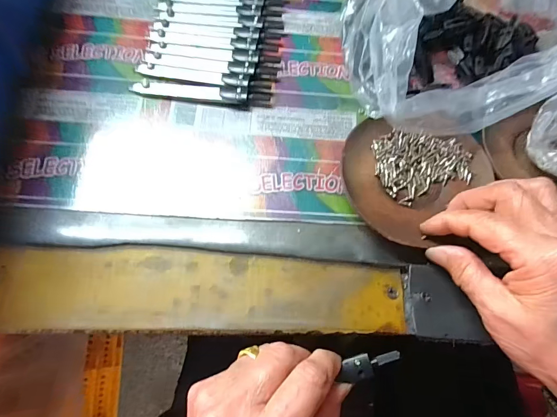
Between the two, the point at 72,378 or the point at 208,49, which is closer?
the point at 208,49

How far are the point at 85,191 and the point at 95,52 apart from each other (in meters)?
0.134

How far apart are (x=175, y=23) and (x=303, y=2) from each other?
0.123 meters

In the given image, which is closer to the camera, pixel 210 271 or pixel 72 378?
pixel 210 271

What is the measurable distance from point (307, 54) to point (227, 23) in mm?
77

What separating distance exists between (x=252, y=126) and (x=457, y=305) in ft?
0.677

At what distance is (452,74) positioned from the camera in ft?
0.998

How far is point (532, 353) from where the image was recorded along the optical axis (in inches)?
6.58

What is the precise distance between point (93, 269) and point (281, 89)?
0.666ft

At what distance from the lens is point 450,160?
25.9cm

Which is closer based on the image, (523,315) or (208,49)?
(523,315)

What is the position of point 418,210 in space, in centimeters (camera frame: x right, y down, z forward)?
(10.6, 0.2, 24.6)

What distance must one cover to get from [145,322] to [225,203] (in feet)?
0.320

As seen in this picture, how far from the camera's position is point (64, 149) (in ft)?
0.890

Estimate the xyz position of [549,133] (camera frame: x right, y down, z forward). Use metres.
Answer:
(0.216, -0.059, 0.258)

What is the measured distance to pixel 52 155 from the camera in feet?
0.880

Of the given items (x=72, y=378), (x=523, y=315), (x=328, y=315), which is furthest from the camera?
(x=72, y=378)

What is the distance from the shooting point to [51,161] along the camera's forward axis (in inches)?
10.47

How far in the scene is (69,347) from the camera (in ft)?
1.606

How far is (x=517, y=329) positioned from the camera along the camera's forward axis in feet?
0.561

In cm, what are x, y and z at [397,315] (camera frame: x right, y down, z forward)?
(8.3, 7.5, 22.3)

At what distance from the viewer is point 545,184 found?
0.197 metres

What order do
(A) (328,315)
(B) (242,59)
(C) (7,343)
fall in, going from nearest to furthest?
(A) (328,315) → (B) (242,59) → (C) (7,343)
